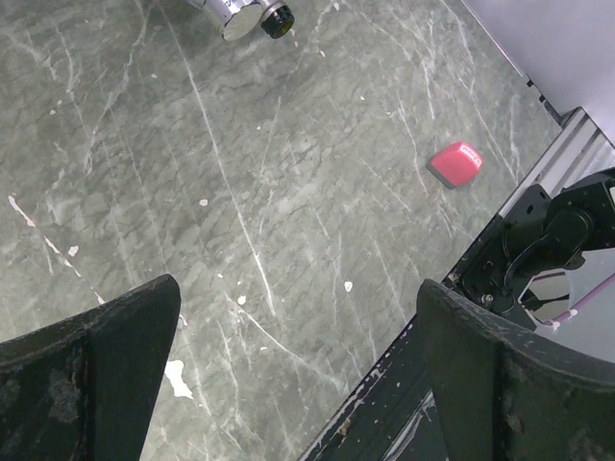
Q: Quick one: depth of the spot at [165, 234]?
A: 361 millimetres
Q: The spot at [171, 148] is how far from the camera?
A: 381 millimetres
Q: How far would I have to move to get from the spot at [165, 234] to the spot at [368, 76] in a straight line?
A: 297 millimetres
